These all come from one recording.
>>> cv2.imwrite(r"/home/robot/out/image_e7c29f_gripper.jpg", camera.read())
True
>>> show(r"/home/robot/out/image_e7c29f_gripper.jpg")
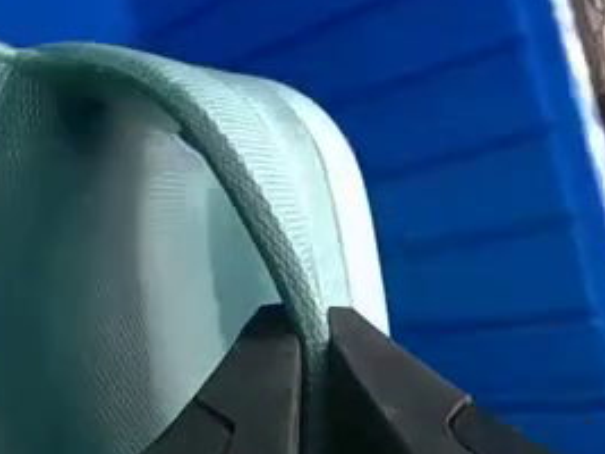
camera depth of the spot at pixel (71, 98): 128 mm.
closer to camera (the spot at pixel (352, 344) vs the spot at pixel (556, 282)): The spot at pixel (352, 344).
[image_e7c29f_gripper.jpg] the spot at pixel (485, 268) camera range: 270 mm.
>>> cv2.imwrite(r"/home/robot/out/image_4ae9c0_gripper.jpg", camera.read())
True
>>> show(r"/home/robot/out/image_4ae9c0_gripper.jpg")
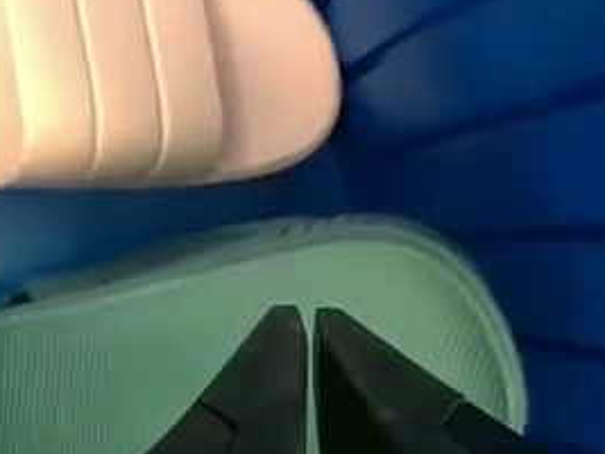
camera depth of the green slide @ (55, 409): 175 mm.
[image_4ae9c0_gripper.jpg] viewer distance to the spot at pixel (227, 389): 78 mm.
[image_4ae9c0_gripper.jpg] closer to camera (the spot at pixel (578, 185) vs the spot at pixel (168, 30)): The spot at pixel (578, 185).
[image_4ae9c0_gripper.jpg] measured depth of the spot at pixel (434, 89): 221 mm.
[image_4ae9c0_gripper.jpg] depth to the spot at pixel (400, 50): 233 mm.
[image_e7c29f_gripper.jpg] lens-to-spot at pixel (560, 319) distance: 257 mm.
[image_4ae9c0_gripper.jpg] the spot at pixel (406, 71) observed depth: 233 mm.
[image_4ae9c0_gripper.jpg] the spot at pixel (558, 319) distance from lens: 196 mm.
